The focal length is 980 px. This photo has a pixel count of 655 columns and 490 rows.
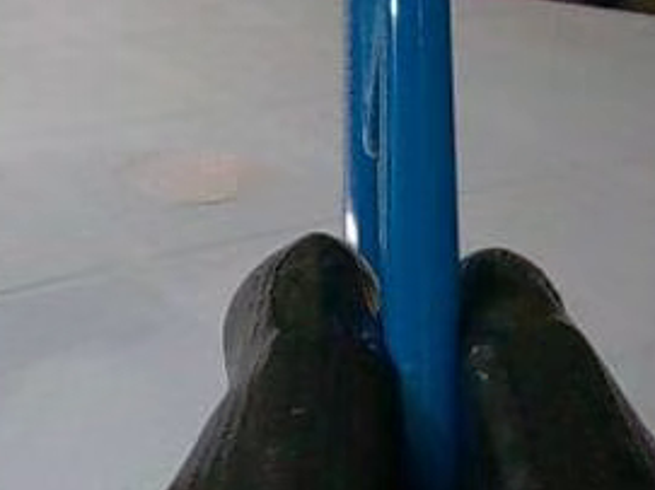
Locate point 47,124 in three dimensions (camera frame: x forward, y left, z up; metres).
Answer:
(0.344, 0.099, 0.042)

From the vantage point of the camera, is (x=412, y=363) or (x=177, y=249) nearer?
(x=412, y=363)

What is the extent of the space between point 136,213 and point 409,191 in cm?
21.8

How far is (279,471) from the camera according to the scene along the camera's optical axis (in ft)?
0.204

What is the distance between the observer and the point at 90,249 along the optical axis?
27.1cm

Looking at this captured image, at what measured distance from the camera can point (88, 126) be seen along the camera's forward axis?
346mm

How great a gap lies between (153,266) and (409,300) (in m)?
0.195

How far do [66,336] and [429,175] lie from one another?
0.539ft

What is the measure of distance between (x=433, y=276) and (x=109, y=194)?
23.6 cm

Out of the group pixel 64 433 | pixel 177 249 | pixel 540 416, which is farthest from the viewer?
pixel 177 249

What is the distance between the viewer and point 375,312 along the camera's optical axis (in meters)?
0.082

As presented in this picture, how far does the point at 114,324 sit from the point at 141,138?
119 mm

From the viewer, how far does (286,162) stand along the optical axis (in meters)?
0.337

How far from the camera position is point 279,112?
0.379 meters

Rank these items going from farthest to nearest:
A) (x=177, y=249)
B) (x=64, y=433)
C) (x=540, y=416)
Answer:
(x=177, y=249) → (x=64, y=433) → (x=540, y=416)

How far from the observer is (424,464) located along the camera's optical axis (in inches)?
2.84

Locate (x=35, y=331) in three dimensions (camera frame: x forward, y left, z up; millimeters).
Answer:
(232, 70, -21)

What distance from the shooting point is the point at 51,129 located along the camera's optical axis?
0.341m

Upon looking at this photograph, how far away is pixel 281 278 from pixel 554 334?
24mm

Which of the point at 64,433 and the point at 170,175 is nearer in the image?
the point at 64,433

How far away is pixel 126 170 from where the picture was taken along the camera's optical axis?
0.320 meters

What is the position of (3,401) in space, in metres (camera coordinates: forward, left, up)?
(0.208, 0.070, -0.034)
